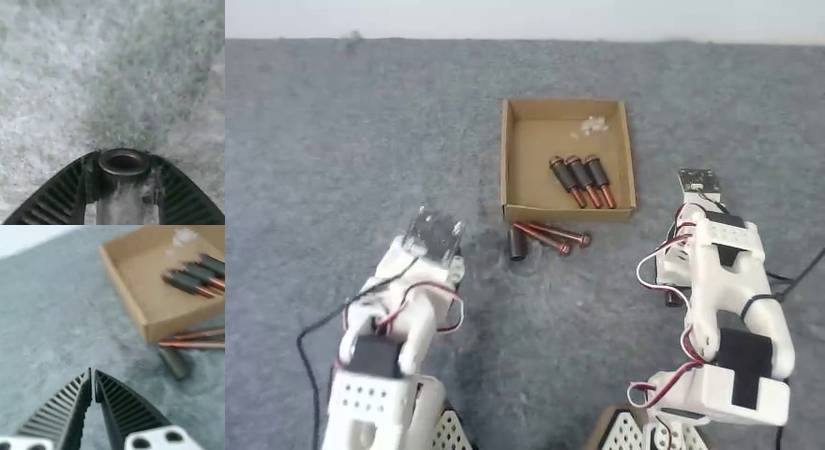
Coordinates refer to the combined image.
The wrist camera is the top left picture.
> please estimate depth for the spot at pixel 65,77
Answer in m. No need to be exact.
Approximately 0.11 m.
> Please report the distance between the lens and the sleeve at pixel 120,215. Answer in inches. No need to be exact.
Approximately 4 in.
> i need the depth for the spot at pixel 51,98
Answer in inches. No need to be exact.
Approximately 5 in.
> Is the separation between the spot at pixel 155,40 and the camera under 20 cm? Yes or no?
Yes.
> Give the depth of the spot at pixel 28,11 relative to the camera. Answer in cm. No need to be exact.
Approximately 11 cm.
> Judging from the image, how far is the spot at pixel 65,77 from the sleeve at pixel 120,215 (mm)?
Approximately 51 mm.
